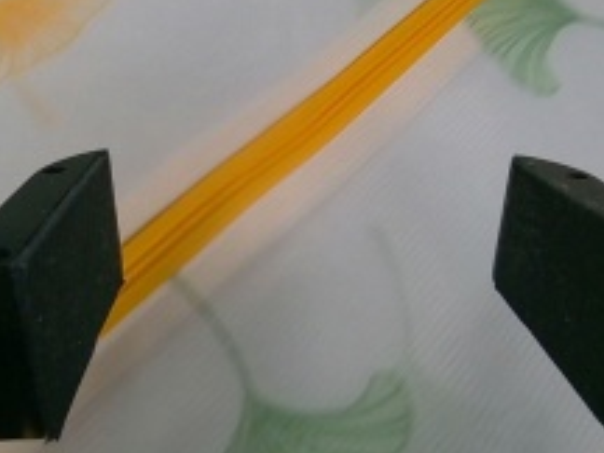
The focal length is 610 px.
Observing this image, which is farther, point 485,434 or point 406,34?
point 406,34

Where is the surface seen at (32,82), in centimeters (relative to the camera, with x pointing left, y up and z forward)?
(6.6, 3.5, 14.4)

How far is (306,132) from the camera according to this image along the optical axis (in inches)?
5.80

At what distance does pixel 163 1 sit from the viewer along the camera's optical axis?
0.514 ft

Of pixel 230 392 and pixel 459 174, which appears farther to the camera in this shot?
pixel 459 174

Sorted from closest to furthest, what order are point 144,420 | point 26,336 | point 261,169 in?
point 26,336 < point 144,420 < point 261,169

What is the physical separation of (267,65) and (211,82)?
1.5cm

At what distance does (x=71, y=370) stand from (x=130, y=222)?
58 mm

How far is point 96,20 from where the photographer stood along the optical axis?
15.3cm

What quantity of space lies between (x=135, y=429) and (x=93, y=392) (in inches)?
0.43

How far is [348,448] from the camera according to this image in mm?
118

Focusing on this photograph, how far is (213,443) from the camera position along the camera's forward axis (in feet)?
0.382

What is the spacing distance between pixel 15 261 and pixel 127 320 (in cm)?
5.9

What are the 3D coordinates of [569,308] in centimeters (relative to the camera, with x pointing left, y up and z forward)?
(-3.7, -1.1, 8.7)

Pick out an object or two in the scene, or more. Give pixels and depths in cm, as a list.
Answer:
- zip (334,113): 15.1 cm

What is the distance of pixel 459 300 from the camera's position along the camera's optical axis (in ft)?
0.436

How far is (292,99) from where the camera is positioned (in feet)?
0.492

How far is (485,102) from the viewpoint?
15.4 centimetres
